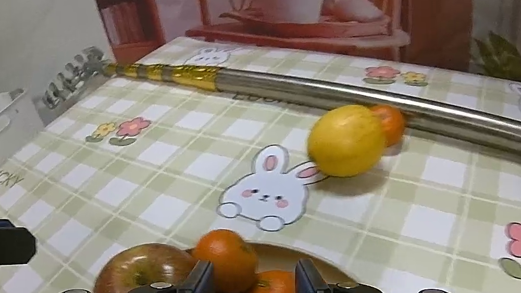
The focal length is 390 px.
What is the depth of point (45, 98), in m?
0.659
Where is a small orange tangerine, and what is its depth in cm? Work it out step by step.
Location: (390, 124)
Endpoints: (384, 105), (399, 142)
Apparent size = √((399 - 384)² + (142 - 105)²) = 40 px
Physical size ≈ 3.5 cm
Distance = focal length × physical size / apparent size = 390 × 3.5 / 40 = 34.1 cm
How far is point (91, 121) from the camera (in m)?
0.478
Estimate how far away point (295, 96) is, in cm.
40.6
